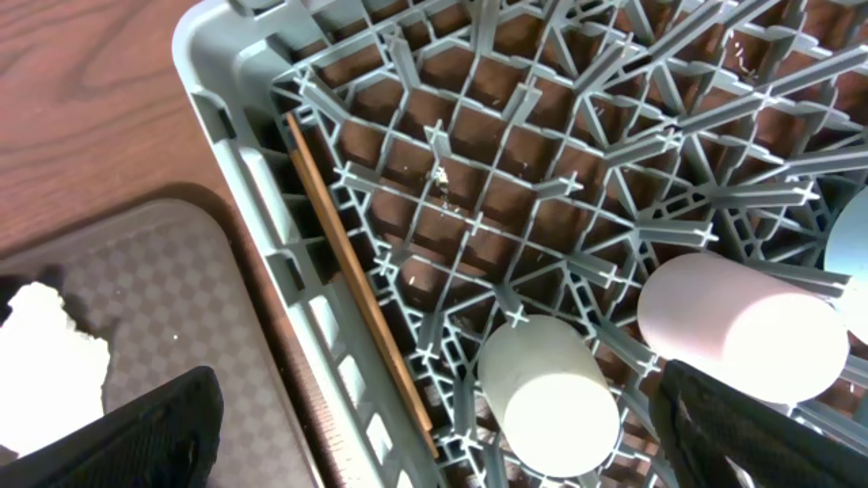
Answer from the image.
Suppose the image is mirrored so that its top and bottom trade places. Is the grey rack seen at <700, 185> then on the left or right side?
=> right
Bucketing x into two bins where bin 0 is the right half, which does the part of the grey rack seen at <700, 185> fall in, column 0 or column 1?
=> column 0
